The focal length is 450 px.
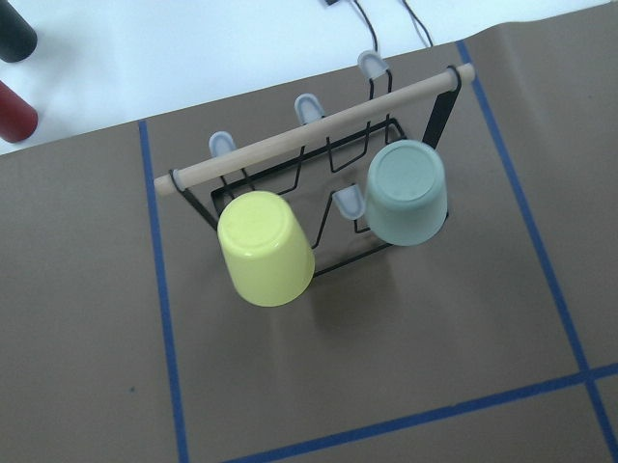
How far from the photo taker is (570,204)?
1.593 feet

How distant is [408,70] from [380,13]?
0.674 ft

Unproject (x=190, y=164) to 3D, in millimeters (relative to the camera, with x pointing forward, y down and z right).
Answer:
(529, -81, -140)

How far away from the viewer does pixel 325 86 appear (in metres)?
0.544

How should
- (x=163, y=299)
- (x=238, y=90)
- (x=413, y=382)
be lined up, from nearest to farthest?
(x=413, y=382), (x=163, y=299), (x=238, y=90)

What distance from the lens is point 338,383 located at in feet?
1.485

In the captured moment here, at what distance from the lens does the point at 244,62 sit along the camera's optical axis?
684mm

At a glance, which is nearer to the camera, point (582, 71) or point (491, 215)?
point (491, 215)

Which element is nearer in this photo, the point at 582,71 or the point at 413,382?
the point at 413,382

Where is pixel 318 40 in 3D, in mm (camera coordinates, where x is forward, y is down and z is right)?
(686, -296, 14)

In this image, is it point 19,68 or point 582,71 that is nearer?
point 582,71

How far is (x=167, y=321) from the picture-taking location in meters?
0.481

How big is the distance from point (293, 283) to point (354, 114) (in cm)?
14.4

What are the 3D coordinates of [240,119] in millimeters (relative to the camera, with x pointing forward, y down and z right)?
(540, -138, -82)

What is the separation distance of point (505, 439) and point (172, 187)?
382 mm

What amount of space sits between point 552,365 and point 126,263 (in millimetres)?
461

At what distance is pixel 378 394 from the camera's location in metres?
0.447

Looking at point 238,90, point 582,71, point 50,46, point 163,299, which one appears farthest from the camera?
point 50,46

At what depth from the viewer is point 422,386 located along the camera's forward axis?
446mm

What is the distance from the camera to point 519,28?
54.6cm

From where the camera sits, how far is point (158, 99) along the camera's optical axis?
67.8 centimetres

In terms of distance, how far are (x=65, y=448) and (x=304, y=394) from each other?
250 mm

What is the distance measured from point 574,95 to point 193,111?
1.478ft
